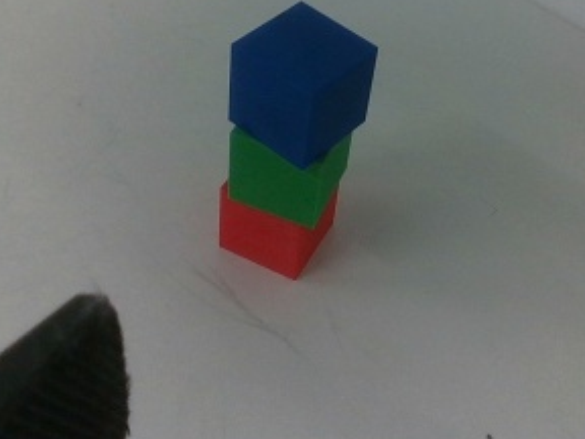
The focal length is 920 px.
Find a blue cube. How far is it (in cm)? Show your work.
Pixel: (301, 59)
Opposite edges: (233, 43), (362, 121)
Apparent size = sqrt((362 - 233)**2 + (121 - 43)**2) = 151 px
Actual size ~ 7.7 cm
Distance from the camera = focal length * actual size / apparent size = 920 * 7.7 / 151 = 46.9 cm
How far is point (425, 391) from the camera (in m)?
0.478
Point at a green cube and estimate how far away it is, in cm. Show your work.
Pixel: (273, 185)
Opposite edges: (230, 175), (338, 181)
Apparent size = sqrt((338 - 230)**2 + (181 - 175)**2) = 108 px
Actual size ~ 5.7 cm
Distance from the camera = focal length * actual size / apparent size = 920 * 5.7 / 108 = 48.6 cm
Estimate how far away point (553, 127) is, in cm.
64.3
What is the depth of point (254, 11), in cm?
69.5
